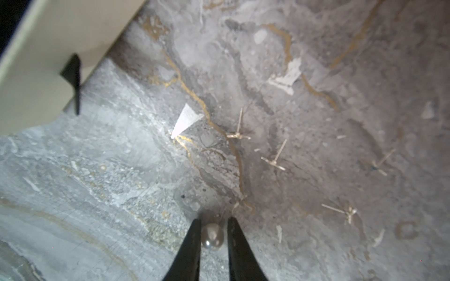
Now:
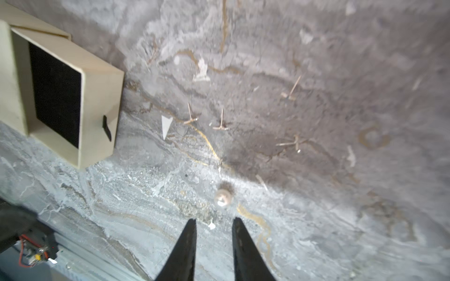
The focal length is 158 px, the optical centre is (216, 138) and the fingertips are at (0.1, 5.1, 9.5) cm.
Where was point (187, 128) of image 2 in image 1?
[219, 140]
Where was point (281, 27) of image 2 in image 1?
[415, 85]
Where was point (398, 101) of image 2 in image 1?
[446, 209]
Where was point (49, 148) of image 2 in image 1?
out of view
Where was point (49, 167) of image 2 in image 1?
out of view
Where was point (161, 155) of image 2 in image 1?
[154, 156]
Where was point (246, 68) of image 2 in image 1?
[346, 107]
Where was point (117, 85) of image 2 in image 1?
[125, 11]
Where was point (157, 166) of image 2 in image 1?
[138, 169]
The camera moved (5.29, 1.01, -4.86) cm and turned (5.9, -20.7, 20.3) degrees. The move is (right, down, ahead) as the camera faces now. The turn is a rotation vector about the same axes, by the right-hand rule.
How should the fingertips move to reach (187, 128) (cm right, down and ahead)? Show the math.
Same point in image 1: (219, 140)
Lens distortion: small
Corrected for the turn = (219, 140) rotated by (-5.9, 20.7, -20.3) degrees = (282, 145)
Disparity in x = 282 - 187 = 95 px
Pixels from centre = 282 - 216 = 66 px
Depth = (focal length * move right - pixels from centre * move ahead) / disparity = (158 * 5.29 - 66 * (-4.86)) / 95 = (835.82 - (-320.76)) / 95 = 1156.58 / 95 = 12.2 cm
Right of the camera = (x - centre x) * depth / focal length = (187 - 216) * 12.2 / 158 = -2.2 cm
Down from the camera = (y - centre y) * depth / focal length = (128 - 138) * 12.2 / 158 = -0.8 cm
Offset = (right, down, depth) - fingertips = (-2.2, -0.8, 12.2) - (0.1, 5.1, 9.5) = (-2.3, -5.9, 2.7) cm
Is that point where the fingertips would close? no
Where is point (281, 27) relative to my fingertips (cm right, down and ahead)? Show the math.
Same point in image 1: (415, 85)
Lens distortion: small
Corrected for the turn = (415, 85) rotated by (-5.9, 20.7, -20.3) degrees = (591, -63)
Disparity in x = 591 - 281 = 310 px
Pixels from centre = 591 - 216 = 375 px
Depth = (focal length * move right - pixels from centre * move ahead) / disparity = (158 * 5.29 - 375 * (-4.86)) / 310 = (835.82 - (-1822.5)) / 310 = 2658.32 / 310 = 8.6 cm
Right of the camera: about 3.6 cm
Down from the camera: about -5.6 cm
Offset = (right, down, depth) - fingertips = (3.6, -5.6, 8.6) - (0.1, 5.1, 9.5) = (3.5, -10.7, -0.9) cm
Is that point where the fingertips would close? no
